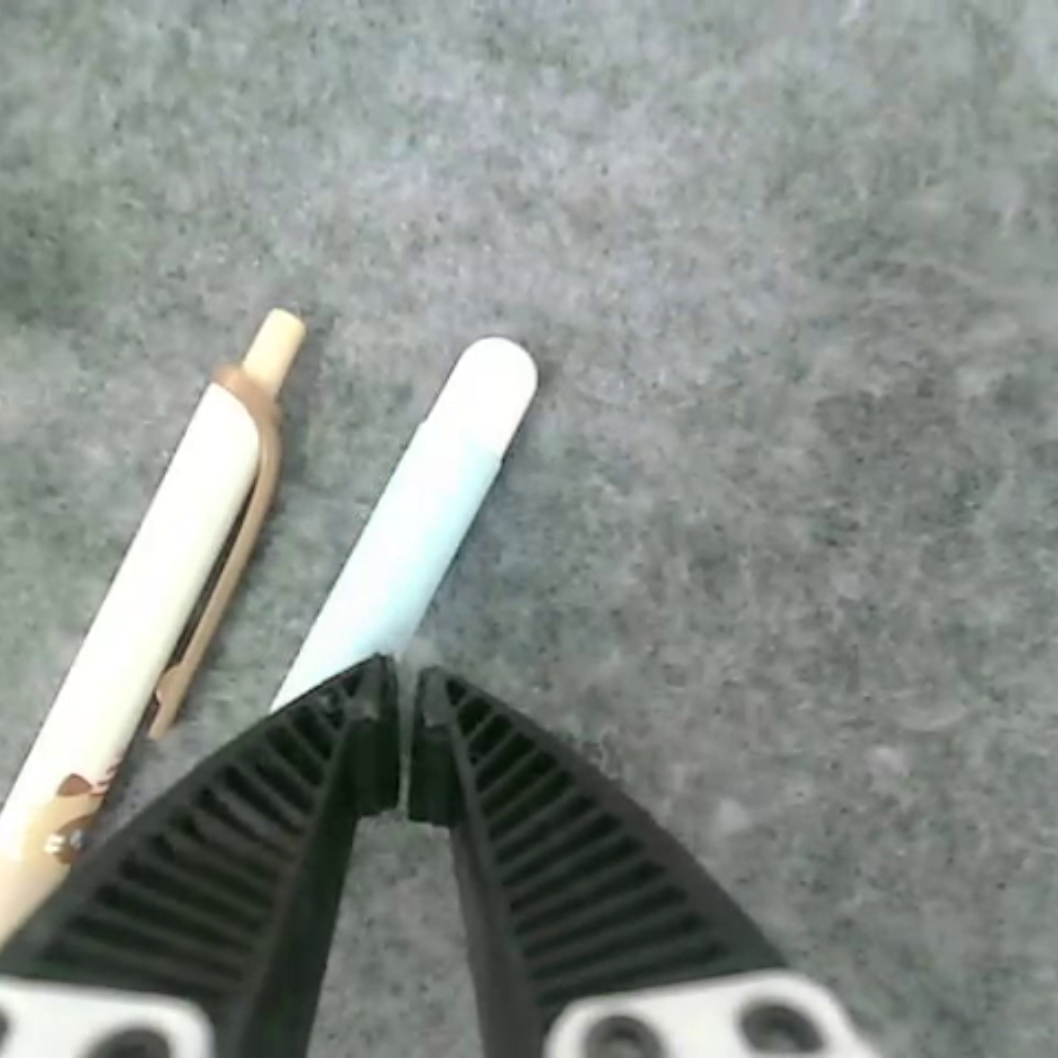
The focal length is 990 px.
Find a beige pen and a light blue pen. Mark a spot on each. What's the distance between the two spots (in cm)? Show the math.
Beige pen: pixel (162, 607), depth ≈ 12.8 cm
Light blue pen: pixel (417, 519), depth ≈ 12.9 cm
Offset in the image plane ≈ 3.5 cm
Depth offset = 12.9 − 12.8 = 0.1 cm
Total distance = √(offset in the image plane² + depth offset²) = √(3.5² + 0.1²) = 3.5 cm
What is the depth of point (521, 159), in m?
0.144
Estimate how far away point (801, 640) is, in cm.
13.6
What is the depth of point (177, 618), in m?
0.129
